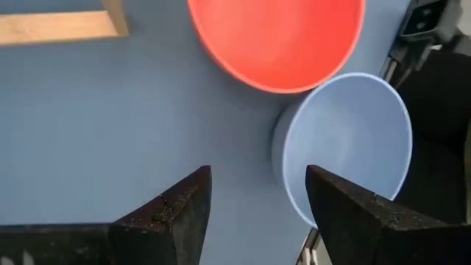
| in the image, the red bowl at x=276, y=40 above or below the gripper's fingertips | above |
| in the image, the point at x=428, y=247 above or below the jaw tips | below |
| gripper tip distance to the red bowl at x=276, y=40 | 8in |
